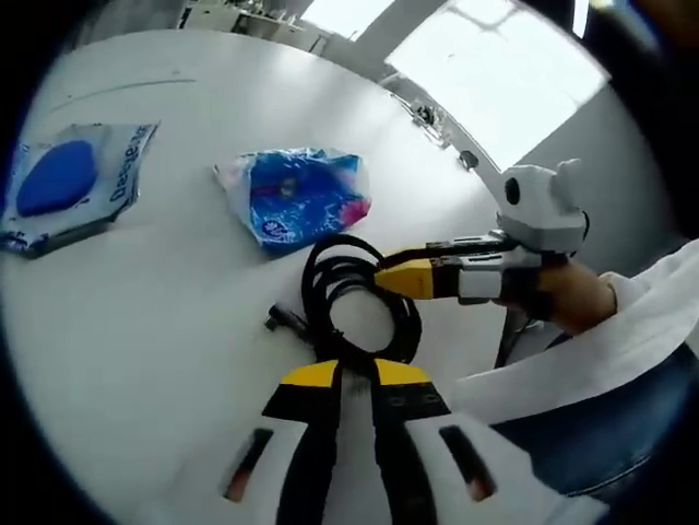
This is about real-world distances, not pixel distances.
Judging from the image, how far is the point at <403, 66> from the point at <277, 244>?
268.5 centimeters

how much further back is the point at <277, 244> compared to the point at <236, 328>
3.6 centimeters

Answer this for the image: the point at <403, 66> closer to the camera than the point at <305, 217>? (Y/N)
N

Range to the point at <289, 369>?
12.4 centimeters

